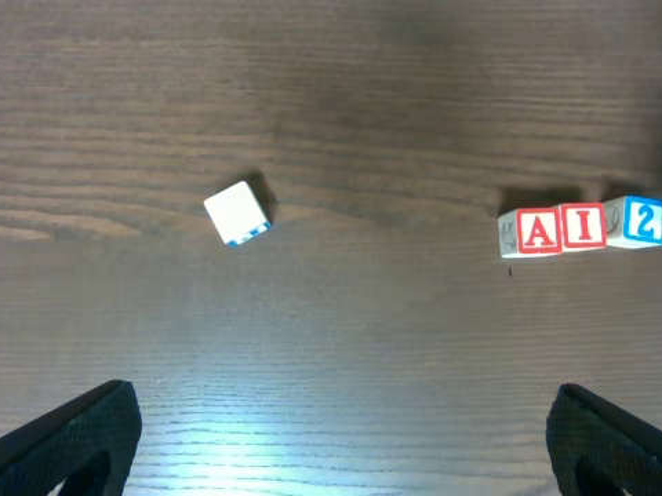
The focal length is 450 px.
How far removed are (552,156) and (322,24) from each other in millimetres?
194

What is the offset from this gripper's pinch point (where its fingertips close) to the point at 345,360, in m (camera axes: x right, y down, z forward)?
(0.009, 0.043, 0.211)

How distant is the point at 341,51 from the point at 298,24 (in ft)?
0.123

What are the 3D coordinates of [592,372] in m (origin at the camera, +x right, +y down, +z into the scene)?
(0.184, 0.088, 0.309)

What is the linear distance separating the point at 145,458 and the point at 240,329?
0.104 m

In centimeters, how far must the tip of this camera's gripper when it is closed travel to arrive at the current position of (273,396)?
22.1

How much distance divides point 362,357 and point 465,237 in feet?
0.364

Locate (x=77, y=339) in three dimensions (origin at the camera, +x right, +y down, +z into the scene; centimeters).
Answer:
(-17.0, 6.2, 30.2)

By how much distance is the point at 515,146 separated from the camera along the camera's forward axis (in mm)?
322

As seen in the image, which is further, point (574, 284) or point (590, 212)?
point (574, 284)

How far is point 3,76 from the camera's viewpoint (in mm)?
317

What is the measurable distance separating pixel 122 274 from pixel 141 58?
155 millimetres

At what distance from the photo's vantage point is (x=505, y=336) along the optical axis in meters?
0.310

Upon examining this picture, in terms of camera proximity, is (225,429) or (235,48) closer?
(225,429)

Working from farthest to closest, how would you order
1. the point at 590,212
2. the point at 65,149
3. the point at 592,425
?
the point at 65,149
the point at 590,212
the point at 592,425

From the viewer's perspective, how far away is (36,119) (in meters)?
0.314

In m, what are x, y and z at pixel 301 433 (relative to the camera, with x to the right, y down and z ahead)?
(-0.020, 0.125, 0.301)

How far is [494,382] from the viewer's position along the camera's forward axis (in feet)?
1.007

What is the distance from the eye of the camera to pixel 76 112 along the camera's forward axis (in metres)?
0.316

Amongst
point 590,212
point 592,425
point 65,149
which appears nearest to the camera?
point 592,425

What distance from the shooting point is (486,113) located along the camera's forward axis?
324mm

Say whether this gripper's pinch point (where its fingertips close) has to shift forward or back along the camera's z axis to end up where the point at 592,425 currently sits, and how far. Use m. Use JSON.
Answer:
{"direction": "back", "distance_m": 0.017}

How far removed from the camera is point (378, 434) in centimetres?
30.2

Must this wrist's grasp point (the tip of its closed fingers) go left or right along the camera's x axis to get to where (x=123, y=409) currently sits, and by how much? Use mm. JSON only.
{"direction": "left", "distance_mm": 43}

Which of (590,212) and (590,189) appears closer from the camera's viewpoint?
(590,212)

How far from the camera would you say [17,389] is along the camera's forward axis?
0.977ft

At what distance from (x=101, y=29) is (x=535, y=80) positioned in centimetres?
31.8
